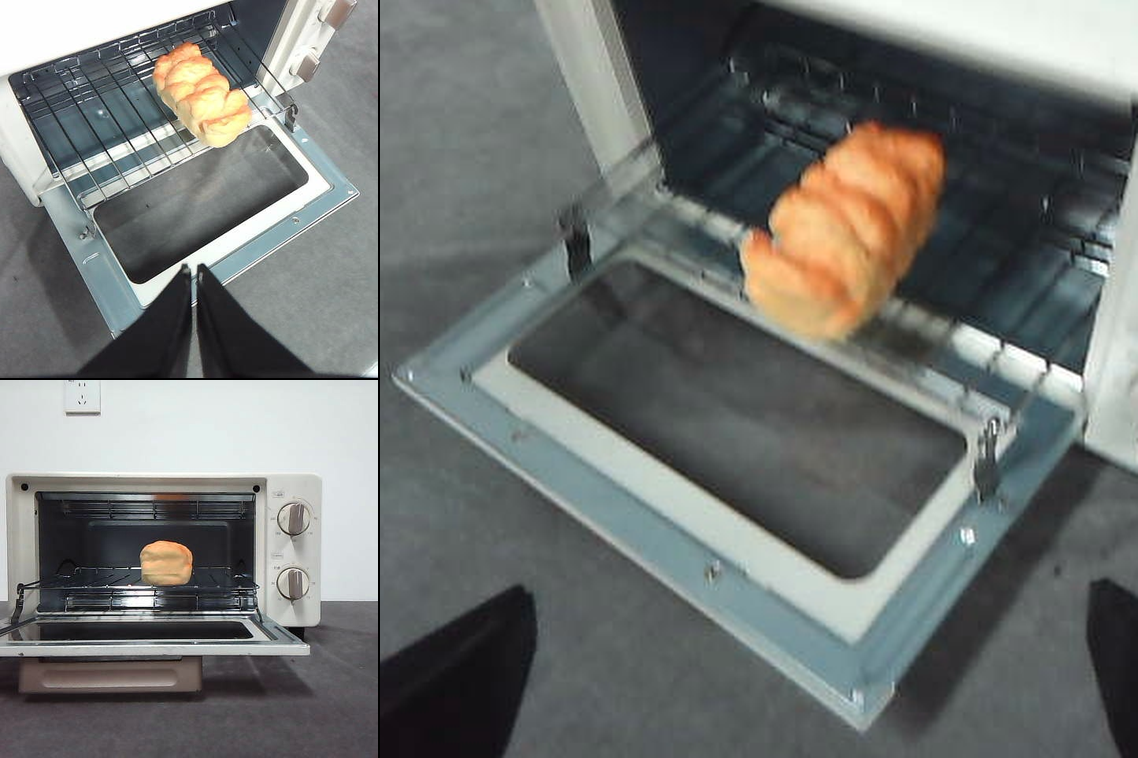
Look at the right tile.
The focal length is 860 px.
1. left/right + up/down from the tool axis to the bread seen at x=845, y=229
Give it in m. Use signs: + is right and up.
[0.013, 0.014]
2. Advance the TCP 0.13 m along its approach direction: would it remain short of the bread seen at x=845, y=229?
yes
